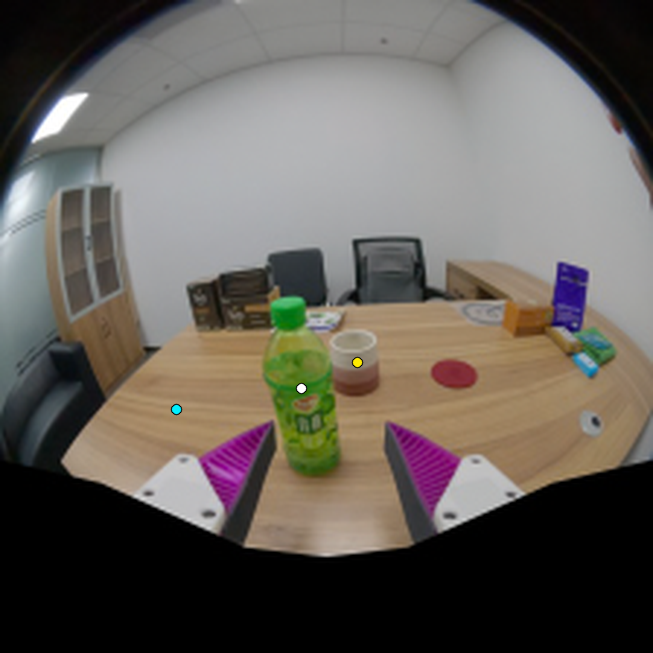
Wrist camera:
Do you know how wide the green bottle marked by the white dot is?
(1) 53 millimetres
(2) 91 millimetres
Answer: (1)
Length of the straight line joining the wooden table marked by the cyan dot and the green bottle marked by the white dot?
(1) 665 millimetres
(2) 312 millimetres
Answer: (2)
